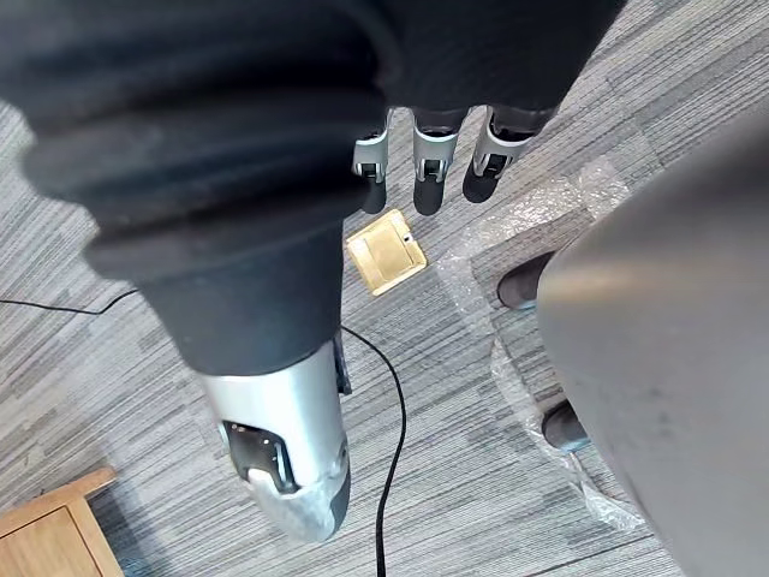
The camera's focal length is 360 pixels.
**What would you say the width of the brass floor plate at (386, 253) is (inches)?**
Roughly 4 in.

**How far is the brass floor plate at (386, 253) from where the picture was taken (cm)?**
Roughly 63 cm.

